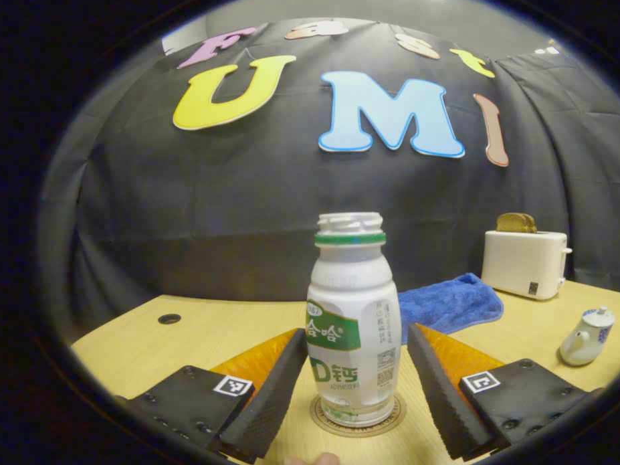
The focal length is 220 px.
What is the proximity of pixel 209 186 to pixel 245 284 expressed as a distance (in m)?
0.26

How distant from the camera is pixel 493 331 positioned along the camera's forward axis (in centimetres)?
20.0

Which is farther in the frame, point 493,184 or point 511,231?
point 493,184

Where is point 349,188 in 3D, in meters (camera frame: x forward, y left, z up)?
(0.429, -0.081, 0.106)

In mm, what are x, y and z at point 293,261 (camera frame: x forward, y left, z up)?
(442, 35, -68)

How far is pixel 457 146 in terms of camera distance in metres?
0.42

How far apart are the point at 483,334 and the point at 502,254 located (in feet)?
0.82

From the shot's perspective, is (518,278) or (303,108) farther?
(303,108)

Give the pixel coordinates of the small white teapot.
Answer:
(582, 336)

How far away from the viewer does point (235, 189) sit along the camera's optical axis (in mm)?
427

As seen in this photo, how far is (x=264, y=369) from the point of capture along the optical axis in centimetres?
8.8

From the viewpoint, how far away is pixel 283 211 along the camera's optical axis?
0.43 meters

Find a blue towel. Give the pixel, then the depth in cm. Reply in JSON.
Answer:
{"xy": [451, 306], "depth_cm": 29.0}

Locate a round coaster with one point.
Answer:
[358,430]

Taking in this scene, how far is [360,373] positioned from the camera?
0.313ft

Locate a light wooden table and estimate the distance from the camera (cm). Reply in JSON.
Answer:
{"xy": [223, 329], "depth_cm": 31.4}

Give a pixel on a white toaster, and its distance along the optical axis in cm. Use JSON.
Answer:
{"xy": [525, 261], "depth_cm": 26.0}

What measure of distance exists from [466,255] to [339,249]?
517 mm

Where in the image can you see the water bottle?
(353, 329)

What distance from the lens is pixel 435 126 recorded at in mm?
421

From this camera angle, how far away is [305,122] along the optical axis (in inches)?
16.64

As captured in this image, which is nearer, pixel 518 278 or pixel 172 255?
pixel 518 278

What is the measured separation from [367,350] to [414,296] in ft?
0.93
